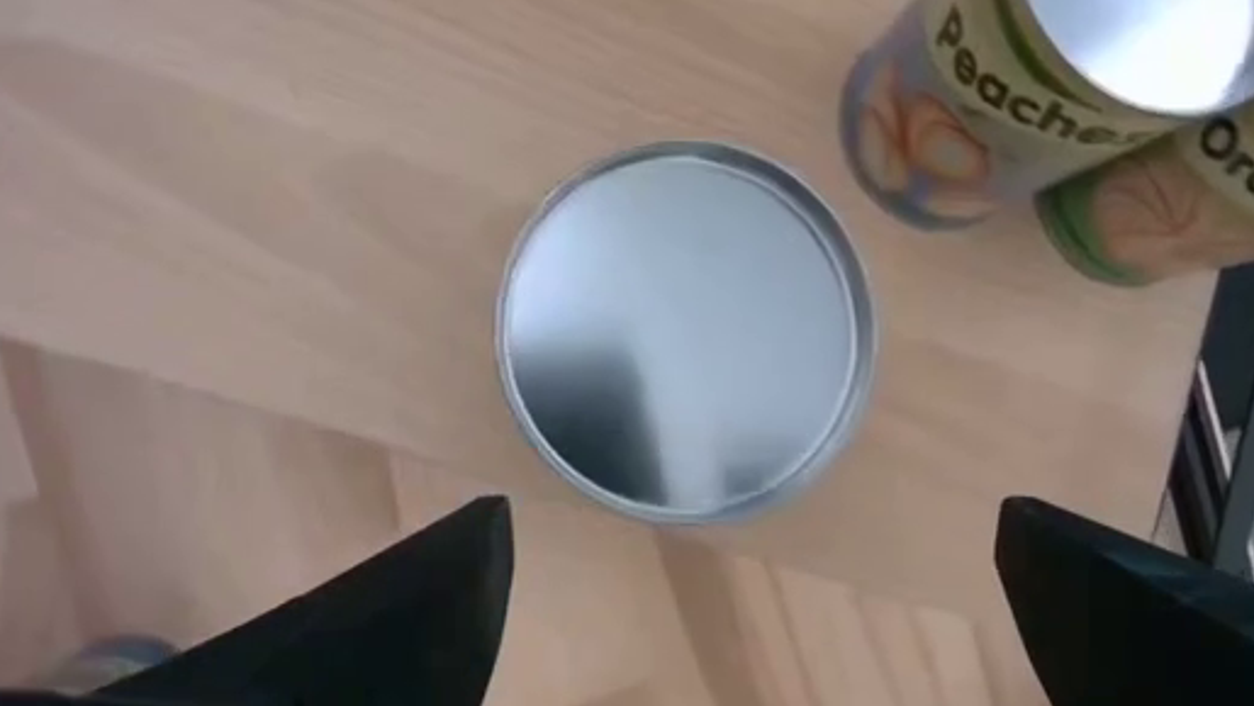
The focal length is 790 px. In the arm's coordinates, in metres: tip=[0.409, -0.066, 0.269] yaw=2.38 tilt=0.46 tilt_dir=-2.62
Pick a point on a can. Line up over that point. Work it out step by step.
Can: pixel (1065, 47)
Where the gripper would land: (663, 485)
Offset right in the picture ≈ 0.070 m
Offset up in the picture ≈ 0.093 m
Picture right, in the arm's axes = (cos(yaw), sin(yaw)) = (cos(2.38), sin(2.38)) = (-0.724, 0.690)
Picture up, in the arm's axes = (-sin(yaw), cos(yaw)) = (-0.690, -0.724)
Move = offset right · picture right + offset up · picture up = 0.070 · (-0.724, 0.690) + 0.093 · (-0.690, -0.724) = (-0.115, -0.019) m
Target = tip + move = (0.409, -0.066) + (-0.115, -0.019) = (0.294, -0.085) m
Distance to move = √((-0.115)² + (-0.019)²) = 0.117 m
Lined up before the move (within 0.02 m)? 0.117 ≥ 0.02, so no
